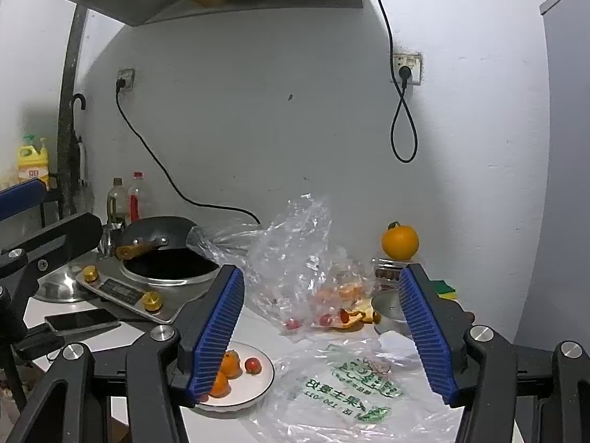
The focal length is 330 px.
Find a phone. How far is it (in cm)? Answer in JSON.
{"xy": [80, 319], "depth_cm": 49.1}
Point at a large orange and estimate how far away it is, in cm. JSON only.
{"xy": [399, 242], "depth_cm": 77.9}
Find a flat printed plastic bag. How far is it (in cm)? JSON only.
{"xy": [352, 407], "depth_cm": 41.2}
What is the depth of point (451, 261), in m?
0.884
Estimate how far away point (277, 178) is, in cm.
96.0
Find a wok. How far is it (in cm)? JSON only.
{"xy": [157, 245], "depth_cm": 72.5}
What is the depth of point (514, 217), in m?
0.842
